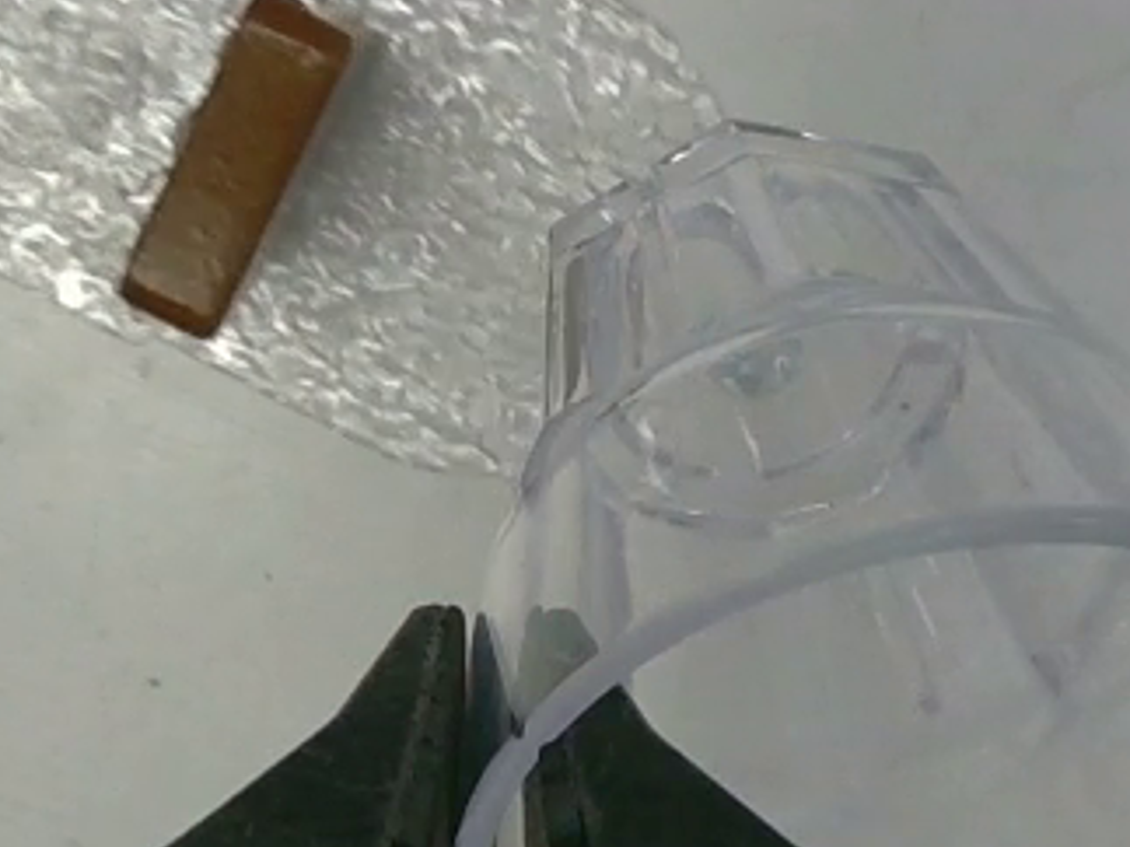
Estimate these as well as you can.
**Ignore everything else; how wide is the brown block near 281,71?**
1.8 cm

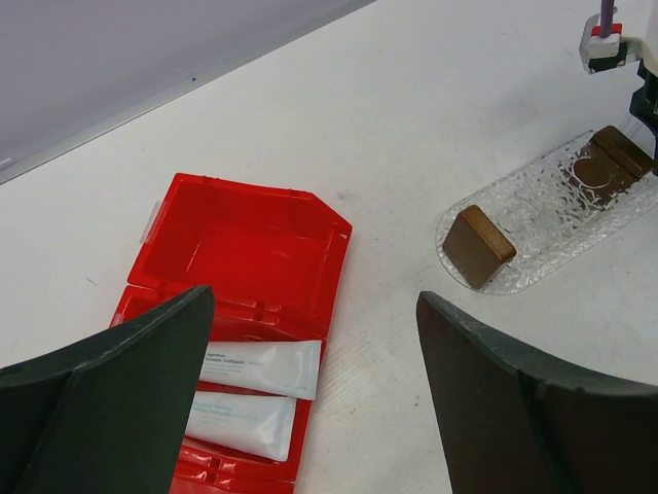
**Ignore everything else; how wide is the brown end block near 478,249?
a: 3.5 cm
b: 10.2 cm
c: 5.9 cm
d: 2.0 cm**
c

